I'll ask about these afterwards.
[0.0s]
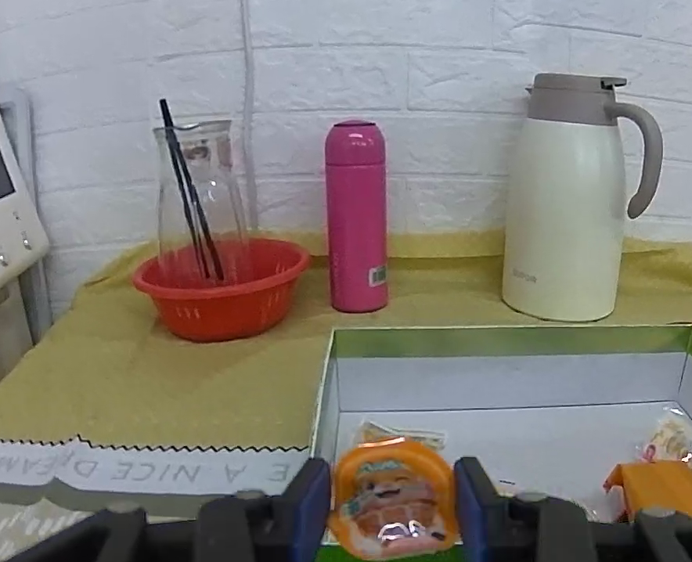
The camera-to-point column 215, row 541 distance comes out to 82 mm.
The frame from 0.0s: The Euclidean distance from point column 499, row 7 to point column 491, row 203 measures 236 mm.
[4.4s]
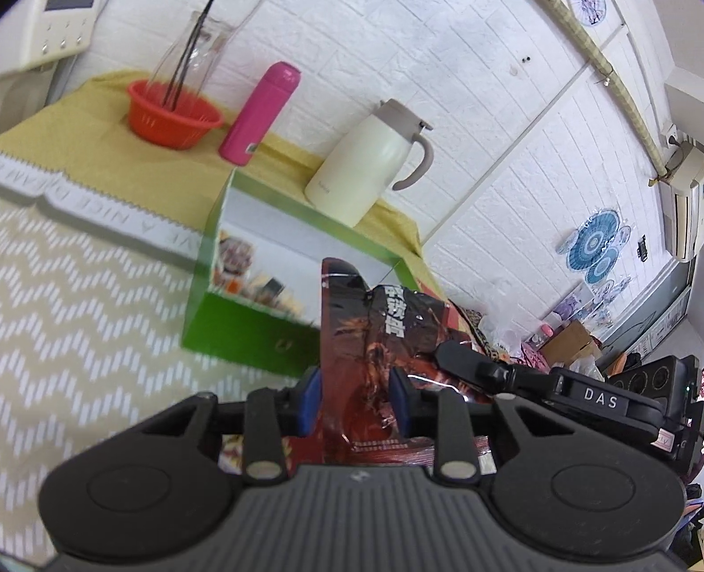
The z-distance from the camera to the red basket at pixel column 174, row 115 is 373 mm.
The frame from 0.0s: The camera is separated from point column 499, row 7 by 603 mm.
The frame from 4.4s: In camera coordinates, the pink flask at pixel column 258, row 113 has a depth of 494 mm.
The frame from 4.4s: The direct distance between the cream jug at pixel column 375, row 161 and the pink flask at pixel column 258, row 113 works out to 229 mm.
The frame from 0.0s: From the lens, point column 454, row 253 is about 687 mm away.
